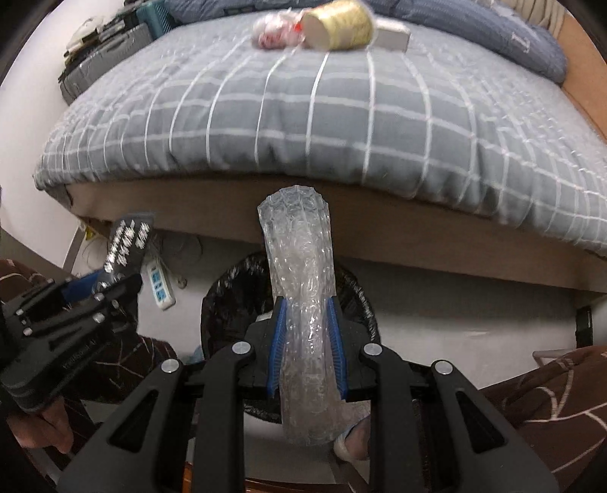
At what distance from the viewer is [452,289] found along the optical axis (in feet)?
1.964

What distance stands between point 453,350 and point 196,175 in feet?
2.360

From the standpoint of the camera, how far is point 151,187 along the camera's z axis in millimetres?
289

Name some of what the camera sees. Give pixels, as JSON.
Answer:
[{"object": "small white box", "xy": [390, 34]}]

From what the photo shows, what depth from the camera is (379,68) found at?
17.4 cm

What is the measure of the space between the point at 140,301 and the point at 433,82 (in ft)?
2.947

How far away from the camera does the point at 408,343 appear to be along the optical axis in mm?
548

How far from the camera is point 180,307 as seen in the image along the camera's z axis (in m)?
0.612

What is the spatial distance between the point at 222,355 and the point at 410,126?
0.195 metres

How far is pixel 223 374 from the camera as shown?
0.061 meters

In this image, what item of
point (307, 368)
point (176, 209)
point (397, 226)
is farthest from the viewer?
point (176, 209)

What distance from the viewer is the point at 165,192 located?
300 mm

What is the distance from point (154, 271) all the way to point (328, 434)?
748mm

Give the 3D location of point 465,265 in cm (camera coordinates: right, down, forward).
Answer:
(26.8, 3.1, 33.6)

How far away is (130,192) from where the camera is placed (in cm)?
31.2

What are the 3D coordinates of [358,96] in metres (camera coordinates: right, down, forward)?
(0.040, -0.125, 0.161)

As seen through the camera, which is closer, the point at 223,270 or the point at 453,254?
the point at 453,254

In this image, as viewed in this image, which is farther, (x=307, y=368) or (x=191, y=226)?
(x=191, y=226)
